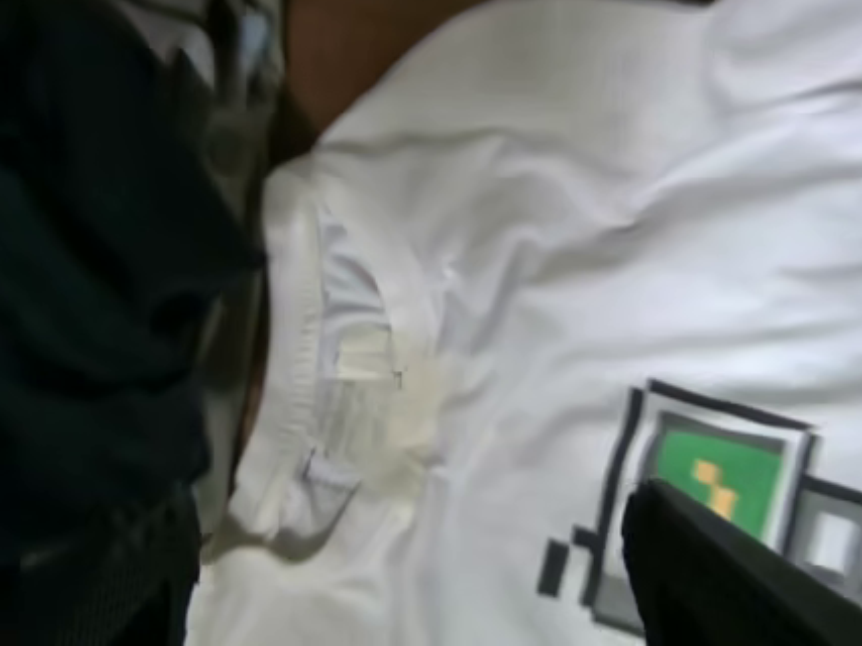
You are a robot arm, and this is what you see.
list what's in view A white printed shirt, dark fabric, a brown surface, and black gripper parts at the bottom edge.
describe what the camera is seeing A blurry close-up of a white shirt with its neckline and a pale label in view, a black-framed green print at lower right, and dark fabric on the left.
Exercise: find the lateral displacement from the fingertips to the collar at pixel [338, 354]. 3 cm to the left
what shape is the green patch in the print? Roughly rectangular
